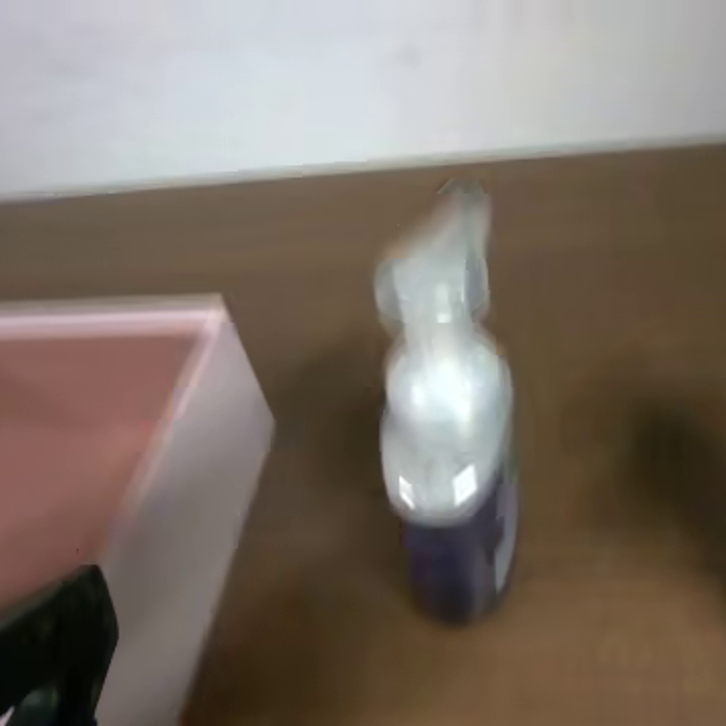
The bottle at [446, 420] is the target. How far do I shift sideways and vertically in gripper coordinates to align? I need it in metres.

right by 0.006 m, down by 0.035 m

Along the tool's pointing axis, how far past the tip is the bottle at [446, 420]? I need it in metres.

0.114 m

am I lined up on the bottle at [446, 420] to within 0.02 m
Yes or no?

no

